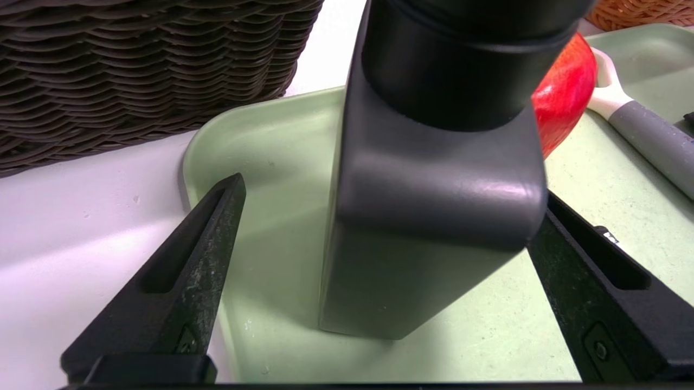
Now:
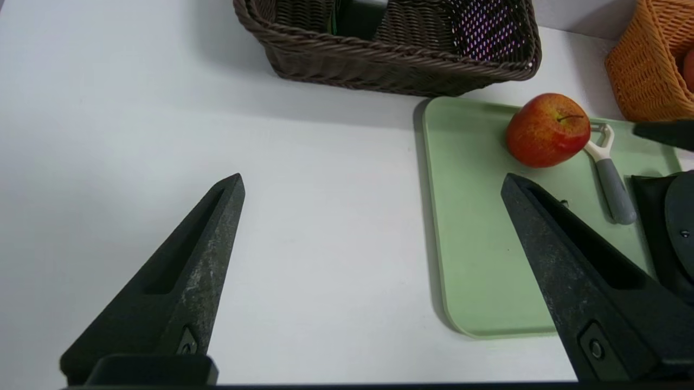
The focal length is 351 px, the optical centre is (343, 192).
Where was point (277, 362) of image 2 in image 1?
out of view
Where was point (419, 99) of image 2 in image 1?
[190, 137]
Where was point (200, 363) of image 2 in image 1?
on the gripper
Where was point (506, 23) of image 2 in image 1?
out of view
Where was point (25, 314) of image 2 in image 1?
out of view
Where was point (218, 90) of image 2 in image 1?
out of view
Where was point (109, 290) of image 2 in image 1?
out of view
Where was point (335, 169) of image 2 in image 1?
out of view
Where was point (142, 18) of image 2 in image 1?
out of view
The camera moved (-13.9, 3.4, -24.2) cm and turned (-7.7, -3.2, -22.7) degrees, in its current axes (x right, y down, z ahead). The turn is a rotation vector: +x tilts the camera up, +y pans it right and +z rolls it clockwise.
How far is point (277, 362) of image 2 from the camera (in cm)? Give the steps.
Match in image 1: out of view, so can't triangulate
Depth ≈ 29.0 cm
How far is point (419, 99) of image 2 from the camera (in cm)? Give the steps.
Match in image 1: (190, 137)
Lens distortion: small
With the camera's turn undone = (190, 137) rotated by (7.7, 3.2, 22.7) degrees = (249, 37)
Disparity in x = 249 − 419 = -170 px
Pixels from centre = 249 − 343 = -94 px
Depth = (focal length × move right − pixels from centre × move ahead) / disparity = (351 × (-13.9) − (-94) × (-24.2)) / (-170) = (-4878.9 − 2274.8) / (-170) = -7153.7 / (-170) = 42.1 cm
